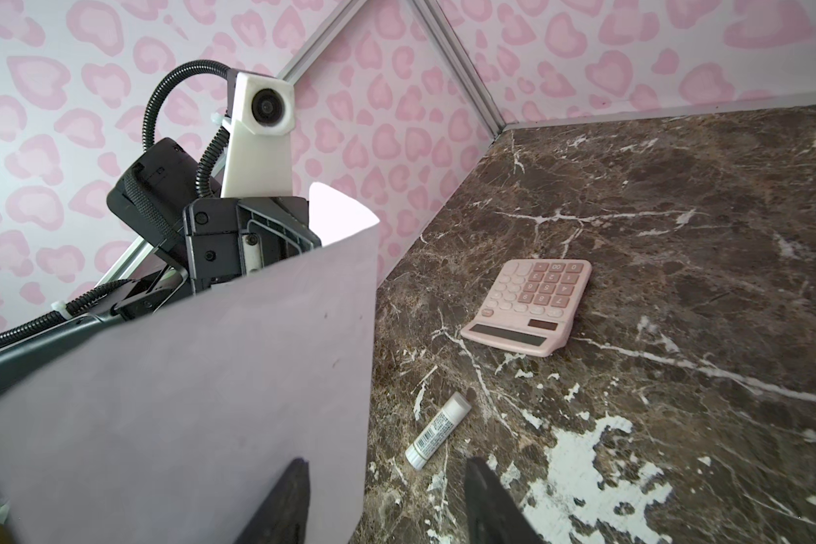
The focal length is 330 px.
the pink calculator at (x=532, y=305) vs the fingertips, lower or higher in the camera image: Higher
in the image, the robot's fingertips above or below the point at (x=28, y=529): Above
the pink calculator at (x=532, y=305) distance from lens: 409 millimeters
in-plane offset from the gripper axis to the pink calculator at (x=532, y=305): Right 187 millimeters; down 145 millimeters
